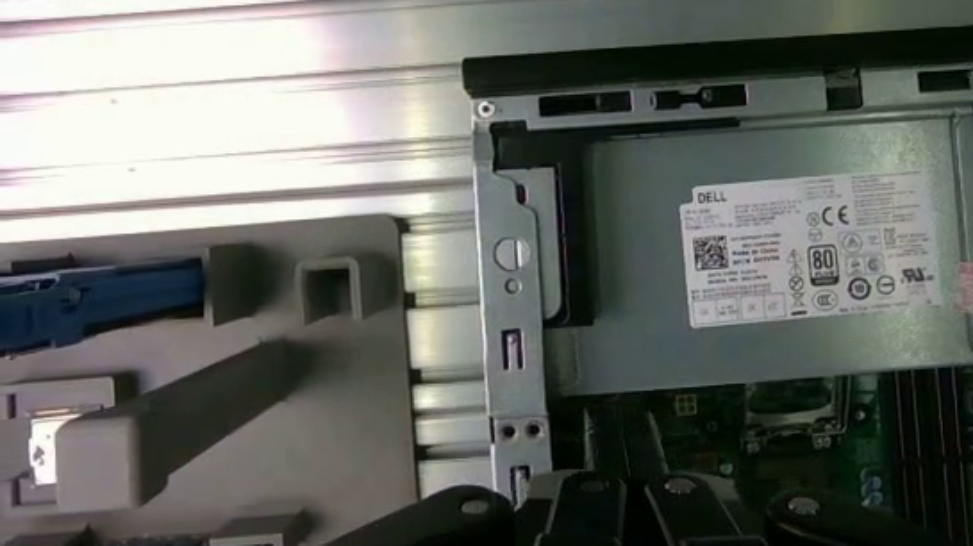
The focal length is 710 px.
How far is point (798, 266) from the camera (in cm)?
21.5
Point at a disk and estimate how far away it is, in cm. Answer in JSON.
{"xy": [90, 306], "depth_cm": 25.1}
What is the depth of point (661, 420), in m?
0.35
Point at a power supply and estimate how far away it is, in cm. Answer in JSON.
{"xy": [786, 268], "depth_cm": 21.4}
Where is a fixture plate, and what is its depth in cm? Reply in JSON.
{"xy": [270, 411], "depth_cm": 36.3}
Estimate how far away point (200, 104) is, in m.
0.38
